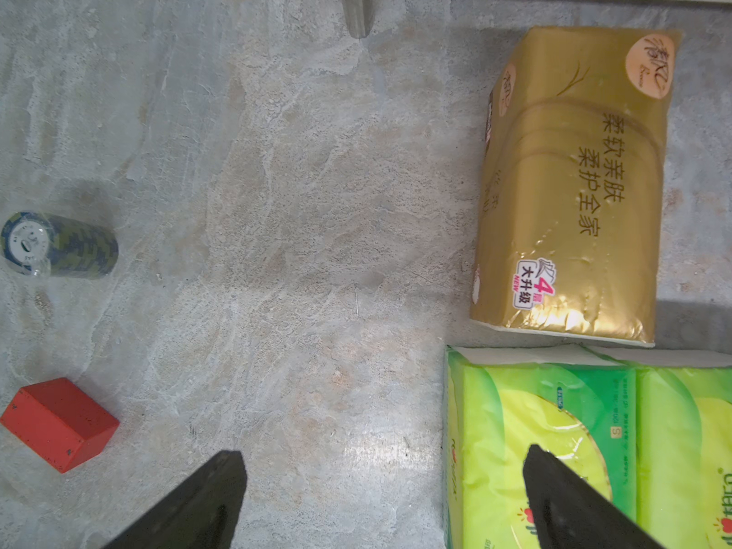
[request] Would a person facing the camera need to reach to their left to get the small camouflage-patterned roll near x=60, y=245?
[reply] no
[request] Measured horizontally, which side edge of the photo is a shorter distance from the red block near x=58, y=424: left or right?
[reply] left
